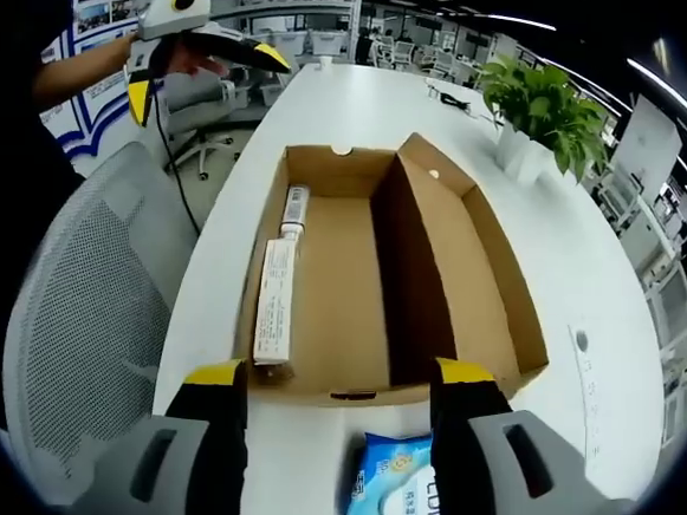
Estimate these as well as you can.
Say which is more distant from the camera: the point at <299, 212> or the point at <345, 191>.

point at <345, 191>

Which has more distance from the camera: the shoe box near <361, 271> or the point at <303, 327>?

shoe box near <361, 271>

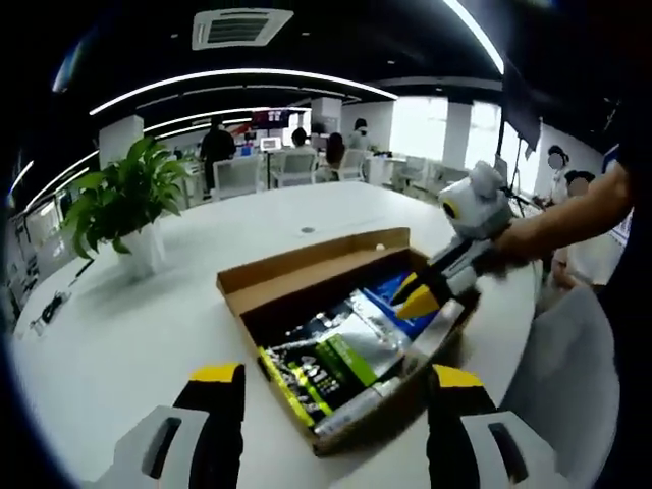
Say which is more distant from the camera: the point at <405, 271> or the point at <446, 147>.

point at <446, 147>

Which has more distance from the camera: the point at <383, 129> or the point at <419, 300>?

point at <383, 129>

